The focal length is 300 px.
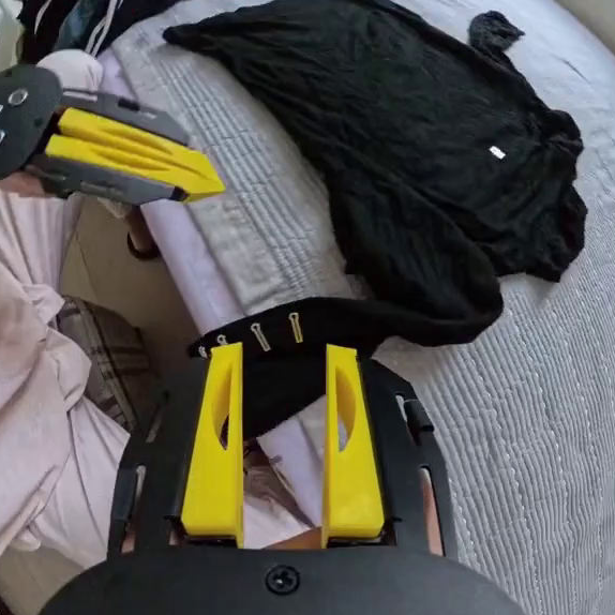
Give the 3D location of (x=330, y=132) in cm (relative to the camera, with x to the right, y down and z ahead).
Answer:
(2.7, -19.4, 30.3)

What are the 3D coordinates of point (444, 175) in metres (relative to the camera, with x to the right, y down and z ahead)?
(0.151, -0.149, 0.300)

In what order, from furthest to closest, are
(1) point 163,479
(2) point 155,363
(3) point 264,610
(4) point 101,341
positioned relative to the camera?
(2) point 155,363, (4) point 101,341, (1) point 163,479, (3) point 264,610

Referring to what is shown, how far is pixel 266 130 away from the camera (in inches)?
12.27

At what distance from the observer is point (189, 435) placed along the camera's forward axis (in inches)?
2.84

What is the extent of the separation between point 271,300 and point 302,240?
6.6cm

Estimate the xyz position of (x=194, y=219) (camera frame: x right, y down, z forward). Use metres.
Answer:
(-0.116, -0.094, 0.293)

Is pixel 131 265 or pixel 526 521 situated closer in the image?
pixel 526 521

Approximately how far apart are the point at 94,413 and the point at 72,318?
198 mm

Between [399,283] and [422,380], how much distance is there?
93 millimetres

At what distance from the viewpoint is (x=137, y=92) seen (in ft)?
1.05

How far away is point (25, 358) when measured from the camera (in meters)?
0.24

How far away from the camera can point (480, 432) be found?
0.26 m

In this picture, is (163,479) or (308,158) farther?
(308,158)

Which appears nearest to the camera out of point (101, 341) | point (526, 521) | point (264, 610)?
point (264, 610)

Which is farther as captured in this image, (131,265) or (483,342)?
(131,265)

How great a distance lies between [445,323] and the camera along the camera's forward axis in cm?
24.2

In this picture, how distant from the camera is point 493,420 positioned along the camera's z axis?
0.845 feet

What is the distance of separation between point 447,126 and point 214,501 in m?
0.43

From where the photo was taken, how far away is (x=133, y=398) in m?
0.44

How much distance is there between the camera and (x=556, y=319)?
291 millimetres

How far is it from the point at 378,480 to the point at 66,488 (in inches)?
14.29

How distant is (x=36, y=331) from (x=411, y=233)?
440 mm
